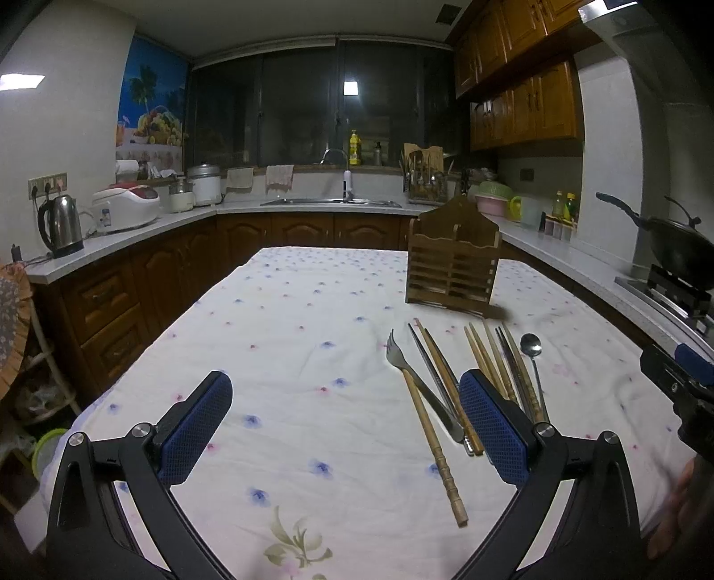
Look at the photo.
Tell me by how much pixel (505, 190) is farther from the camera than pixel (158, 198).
Pixel (505, 190) is farther from the camera than pixel (158, 198) by 53.3 centimetres.
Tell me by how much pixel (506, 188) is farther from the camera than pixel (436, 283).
Pixel (506, 188) is farther from the camera than pixel (436, 283) by 112.4 centimetres.
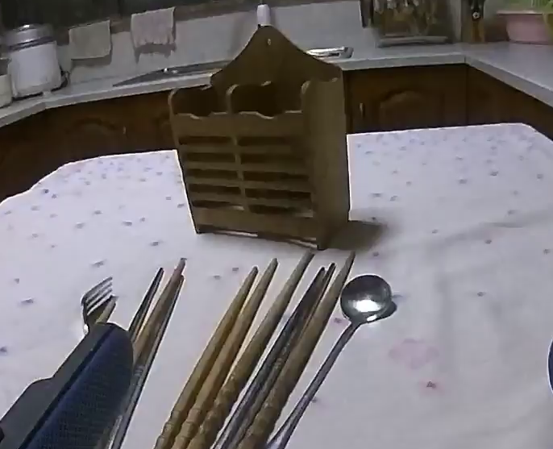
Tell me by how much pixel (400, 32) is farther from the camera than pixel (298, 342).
Pixel (400, 32) is farther from the camera than pixel (298, 342) by 138.1 centimetres.
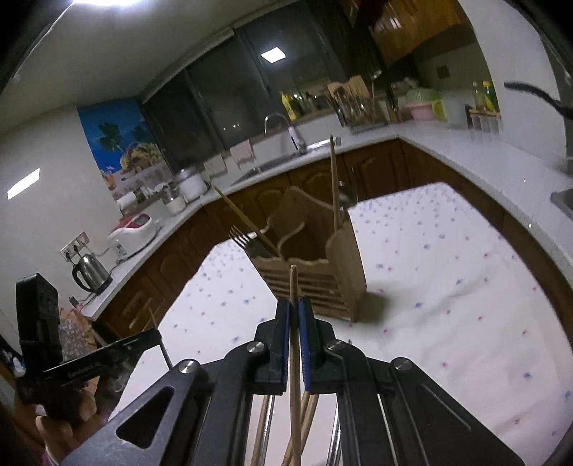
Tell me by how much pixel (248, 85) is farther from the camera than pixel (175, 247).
Pixel (248, 85) is farther from the camera than pixel (175, 247) by 34.7 centimetres.
